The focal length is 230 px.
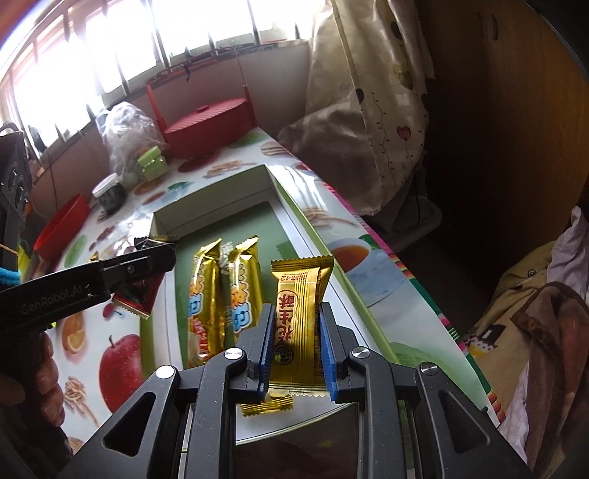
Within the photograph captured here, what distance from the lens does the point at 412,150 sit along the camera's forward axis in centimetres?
48.8

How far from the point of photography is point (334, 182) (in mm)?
600

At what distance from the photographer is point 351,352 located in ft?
0.256

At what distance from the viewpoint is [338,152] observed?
0.558 meters

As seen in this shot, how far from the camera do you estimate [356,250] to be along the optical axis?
0.618ft

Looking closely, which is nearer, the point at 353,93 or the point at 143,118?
the point at 143,118

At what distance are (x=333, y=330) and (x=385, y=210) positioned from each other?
550mm

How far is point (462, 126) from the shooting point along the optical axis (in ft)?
1.616

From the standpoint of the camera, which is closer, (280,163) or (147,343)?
(147,343)

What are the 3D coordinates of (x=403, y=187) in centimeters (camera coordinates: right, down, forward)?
(30.3, -17.4, 55.8)

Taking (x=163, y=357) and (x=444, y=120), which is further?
(x=444, y=120)

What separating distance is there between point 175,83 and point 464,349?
0.779 m

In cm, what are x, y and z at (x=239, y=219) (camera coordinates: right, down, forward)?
(-5.9, -3.4, 24.0)

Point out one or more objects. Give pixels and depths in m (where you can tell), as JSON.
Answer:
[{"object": "green open box", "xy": [294, 210], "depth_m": 0.195}, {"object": "gold peanut-crisp packet", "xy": [298, 306], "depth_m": 0.113}, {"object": "red bowl", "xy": [62, 228]}, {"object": "red lidded basket", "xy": [209, 125], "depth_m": 0.387}]

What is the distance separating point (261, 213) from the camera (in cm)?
24.0

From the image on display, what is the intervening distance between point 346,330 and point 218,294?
10.7 cm

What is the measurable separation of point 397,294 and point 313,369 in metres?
0.093

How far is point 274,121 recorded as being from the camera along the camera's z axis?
2.104 ft
